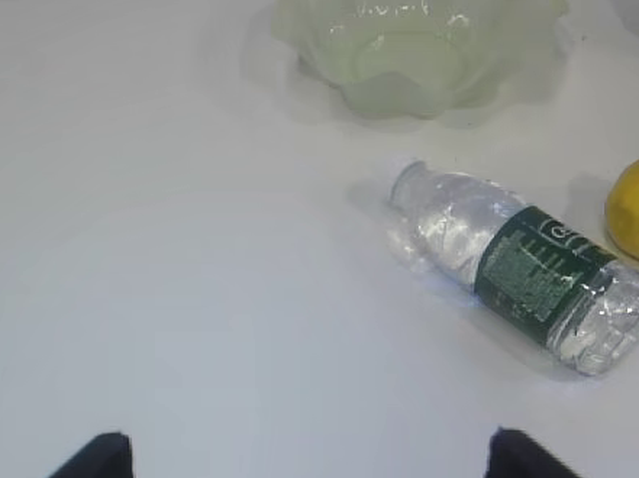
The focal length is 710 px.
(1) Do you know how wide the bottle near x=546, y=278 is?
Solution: 0.058 metres
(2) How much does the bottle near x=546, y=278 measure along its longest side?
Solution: 0.165 metres
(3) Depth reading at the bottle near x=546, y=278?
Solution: 0.366 metres
